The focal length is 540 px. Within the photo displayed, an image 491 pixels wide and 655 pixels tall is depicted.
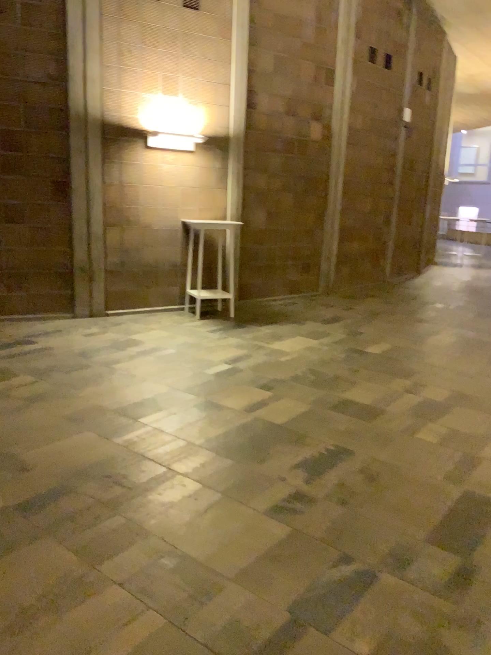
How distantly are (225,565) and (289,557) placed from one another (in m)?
0.27

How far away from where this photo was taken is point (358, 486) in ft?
9.31

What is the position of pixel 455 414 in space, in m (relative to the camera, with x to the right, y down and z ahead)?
(1.49, 0.67, 3.86)

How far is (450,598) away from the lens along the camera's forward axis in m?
2.06

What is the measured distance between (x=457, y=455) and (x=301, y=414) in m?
1.03

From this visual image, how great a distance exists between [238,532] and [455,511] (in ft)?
3.54

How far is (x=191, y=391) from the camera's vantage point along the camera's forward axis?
13.5 feet

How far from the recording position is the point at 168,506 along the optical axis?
2.58 meters

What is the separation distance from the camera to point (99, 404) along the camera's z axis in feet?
12.4

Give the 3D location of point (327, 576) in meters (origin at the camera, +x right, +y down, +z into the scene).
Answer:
(0.33, 1.01, 2.15)

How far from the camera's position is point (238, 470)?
116 inches

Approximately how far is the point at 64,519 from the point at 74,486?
0.28 m

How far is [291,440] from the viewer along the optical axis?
11.0 ft

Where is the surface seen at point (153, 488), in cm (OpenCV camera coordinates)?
(-46, 84, 273)

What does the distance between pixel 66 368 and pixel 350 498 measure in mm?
2711

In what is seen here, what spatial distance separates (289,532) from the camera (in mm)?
2428

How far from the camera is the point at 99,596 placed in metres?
2.00
